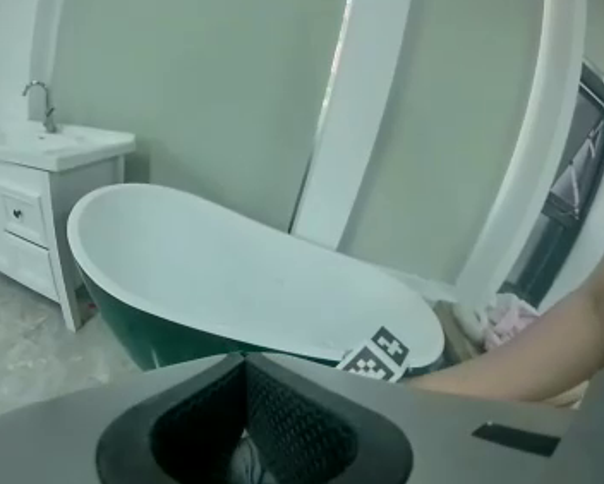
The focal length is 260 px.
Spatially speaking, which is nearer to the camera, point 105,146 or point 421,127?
point 105,146

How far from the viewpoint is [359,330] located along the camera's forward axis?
48.02 inches

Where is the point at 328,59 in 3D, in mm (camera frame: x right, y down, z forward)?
(151, -811, 1030)

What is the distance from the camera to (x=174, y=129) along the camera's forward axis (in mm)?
1134

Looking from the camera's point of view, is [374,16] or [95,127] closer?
[374,16]

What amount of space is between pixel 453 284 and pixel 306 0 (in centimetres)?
171.7

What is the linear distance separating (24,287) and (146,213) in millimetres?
950

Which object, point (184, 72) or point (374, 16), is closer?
point (374, 16)

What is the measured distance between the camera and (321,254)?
1.206 m

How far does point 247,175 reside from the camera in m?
1.248

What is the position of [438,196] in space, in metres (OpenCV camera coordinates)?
(0.723, -0.229, 1.333)

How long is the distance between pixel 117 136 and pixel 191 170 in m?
0.413

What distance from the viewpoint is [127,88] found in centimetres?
102.2

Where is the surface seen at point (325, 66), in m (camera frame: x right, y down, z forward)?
(0.134, -0.784, 1.043)

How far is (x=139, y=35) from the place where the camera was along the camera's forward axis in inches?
35.92

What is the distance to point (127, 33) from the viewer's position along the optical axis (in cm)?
89.9

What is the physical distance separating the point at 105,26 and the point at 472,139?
6.622 ft

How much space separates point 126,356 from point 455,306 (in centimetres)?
139.7

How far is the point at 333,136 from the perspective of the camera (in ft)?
3.418

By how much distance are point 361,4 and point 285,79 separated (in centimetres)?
45.8

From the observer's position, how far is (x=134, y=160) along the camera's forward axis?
1.188 m
